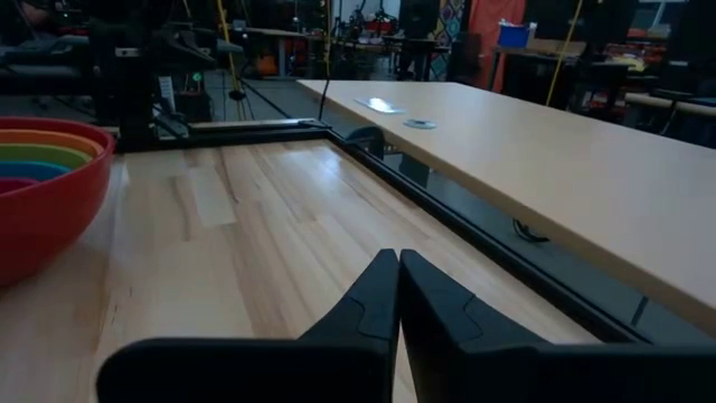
is the surface at (685, 17) nearer to camera compared to the surface at (25, 316)
A. No
B. Yes
A. No
Report the depth value at the surface at (490, 189).
A. 14.0 inches
B. 20.9 inches
B. 20.9 inches
From the camera, how far is the surface at (493, 225)?
A. 41.8 inches
B. 9.9 inches
C. 20.3 inches
D. 4.8 inches
C. 20.3 inches
